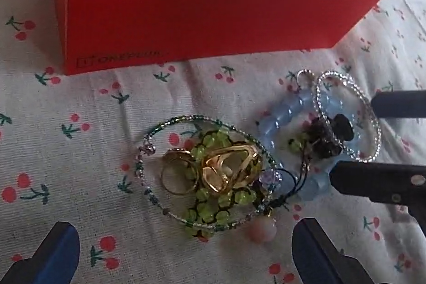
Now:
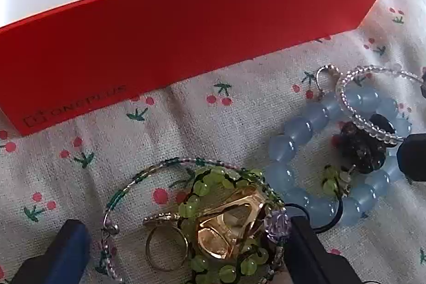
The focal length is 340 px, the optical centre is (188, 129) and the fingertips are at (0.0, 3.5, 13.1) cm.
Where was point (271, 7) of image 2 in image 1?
[277, 17]
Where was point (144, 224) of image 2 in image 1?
[163, 156]
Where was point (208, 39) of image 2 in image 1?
[228, 31]
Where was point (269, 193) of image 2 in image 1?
[261, 148]
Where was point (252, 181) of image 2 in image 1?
[248, 140]
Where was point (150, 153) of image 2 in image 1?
[170, 106]
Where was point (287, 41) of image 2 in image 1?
[279, 46]
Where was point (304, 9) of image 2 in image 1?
[298, 24]
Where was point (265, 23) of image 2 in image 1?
[269, 28]
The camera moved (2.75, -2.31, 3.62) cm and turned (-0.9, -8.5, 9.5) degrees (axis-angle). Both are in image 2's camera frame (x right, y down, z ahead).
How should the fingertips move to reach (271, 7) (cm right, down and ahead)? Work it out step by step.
Match in image 1: (277, 17)
Lens distortion: large, but it mostly cancels out here
Corrected for the turn = (277, 17) rotated by (0.9, 8.5, -9.5) degrees = (312, -13)
Parallax in x = 312 - 271 = 41 px
Pixels from centre = 312 - 188 = 124 px
Depth = (focal length · move right - pixels from centre · move ahead) / parallax = (340 · 2.75 - 124 · 3.62) / 41 = (935 - 448.88) / 41 = 486.12 / 41 = 11.9 cm
Right of the camera ≈ 3.1 cm
Down from the camera ≈ -4.6 cm
Offset = (right, down, depth) - fingertips = (3.1, -4.6, 11.9) - (0.0, 3.5, 13.1) = (3.1, -8.1, -1.2) cm
If I closed now, would that point be between the fingertips? no
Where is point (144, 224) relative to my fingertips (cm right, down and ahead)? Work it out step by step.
Match in image 1: (163, 156)
Lens distortion: small
Corrected for the turn = (163, 156) rotated by (0.9, 8.5, -9.5) degrees = (218, 150)
Parallax in x = 218 - 144 = 74 px
Pixels from centre = 218 - 188 = 30 px
Depth = (focal length · move right - pixels from centre · move ahead) / parallax = (340 · 2.75 - 30 · 3.62) / 74 = (935 - 108.6) / 74 = 826.4 / 74 = 11.2 cm
Right of the camera ≈ -1.5 cm
Down from the camera ≈ 3.3 cm
Offset = (right, down, depth) - fingertips = (-1.5, 3.3, 11.2) - (0.0, 3.5, 13.1) = (-1.5, -0.2, -1.9) cm
If I closed now, would that point be between the fingertips? yes
